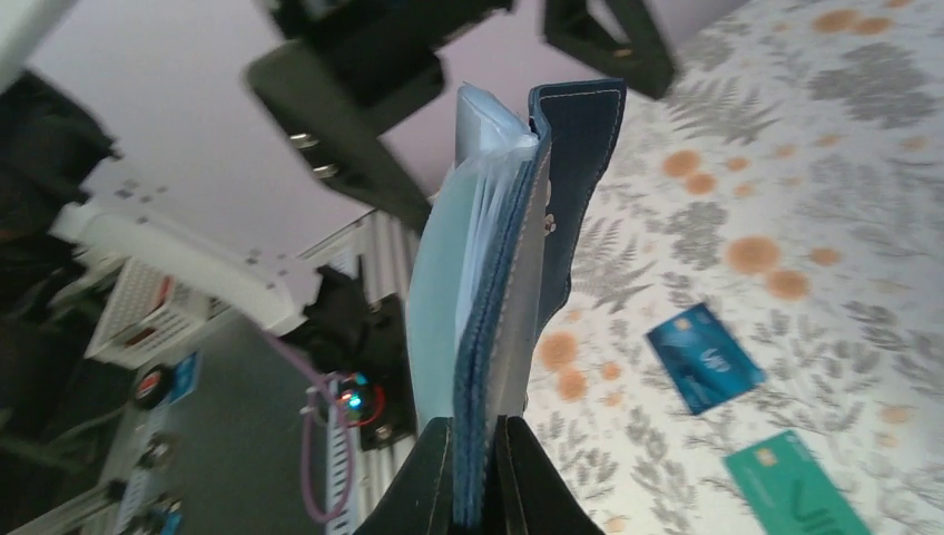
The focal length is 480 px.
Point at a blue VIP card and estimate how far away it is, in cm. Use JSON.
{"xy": [713, 370], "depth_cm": 38.6}
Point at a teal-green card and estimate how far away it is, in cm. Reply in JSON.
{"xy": [797, 502], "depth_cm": 31.3}
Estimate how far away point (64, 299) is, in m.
1.907
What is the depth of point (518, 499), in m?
0.063
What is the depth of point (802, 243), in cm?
40.9
